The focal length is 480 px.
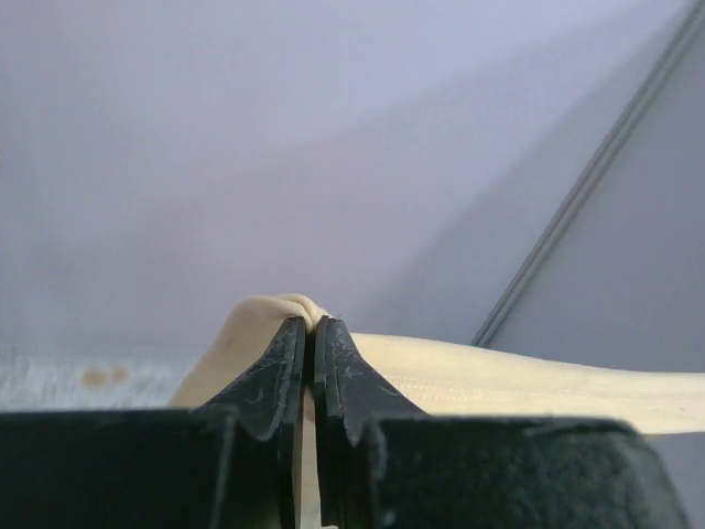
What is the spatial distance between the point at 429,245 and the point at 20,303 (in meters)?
0.72

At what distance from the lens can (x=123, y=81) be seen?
58.9 centimetres

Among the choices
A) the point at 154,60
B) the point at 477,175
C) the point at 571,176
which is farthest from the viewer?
the point at 571,176

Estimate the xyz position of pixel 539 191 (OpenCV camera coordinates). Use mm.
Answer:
(378, -149, 989)

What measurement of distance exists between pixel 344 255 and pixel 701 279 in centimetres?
60.9

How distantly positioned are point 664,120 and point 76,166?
39.19 inches

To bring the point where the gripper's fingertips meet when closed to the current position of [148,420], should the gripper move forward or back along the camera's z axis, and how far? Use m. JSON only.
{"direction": "back", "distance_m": 0.117}

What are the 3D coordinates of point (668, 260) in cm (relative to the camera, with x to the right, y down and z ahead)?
(56.2, -0.7, 87.4)

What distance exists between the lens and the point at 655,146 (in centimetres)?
90.6

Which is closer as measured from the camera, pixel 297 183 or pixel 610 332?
pixel 297 183

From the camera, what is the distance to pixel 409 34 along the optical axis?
2.301ft

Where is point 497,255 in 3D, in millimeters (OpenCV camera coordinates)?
(315, -20, 1058)

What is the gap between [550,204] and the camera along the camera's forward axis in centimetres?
102.5

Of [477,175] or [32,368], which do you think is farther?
[477,175]

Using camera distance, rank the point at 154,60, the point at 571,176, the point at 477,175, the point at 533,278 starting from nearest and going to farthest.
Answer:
the point at 154,60 < the point at 477,175 < the point at 571,176 < the point at 533,278

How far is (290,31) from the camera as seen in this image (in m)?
0.64

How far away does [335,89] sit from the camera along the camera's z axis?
2.314 ft

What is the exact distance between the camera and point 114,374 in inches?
31.35

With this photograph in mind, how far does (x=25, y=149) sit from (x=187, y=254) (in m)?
0.27

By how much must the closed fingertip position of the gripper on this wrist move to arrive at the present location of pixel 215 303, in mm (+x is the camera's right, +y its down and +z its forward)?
(-238, 50, 693)

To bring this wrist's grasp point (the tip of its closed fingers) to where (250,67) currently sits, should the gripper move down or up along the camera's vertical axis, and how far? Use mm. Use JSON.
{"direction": "up", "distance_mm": 290}

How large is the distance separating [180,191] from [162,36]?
21.3cm

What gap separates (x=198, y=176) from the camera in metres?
0.70

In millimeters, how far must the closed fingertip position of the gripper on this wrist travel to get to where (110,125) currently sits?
597

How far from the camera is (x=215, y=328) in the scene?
87.5cm

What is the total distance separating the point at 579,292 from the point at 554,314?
7.7 centimetres
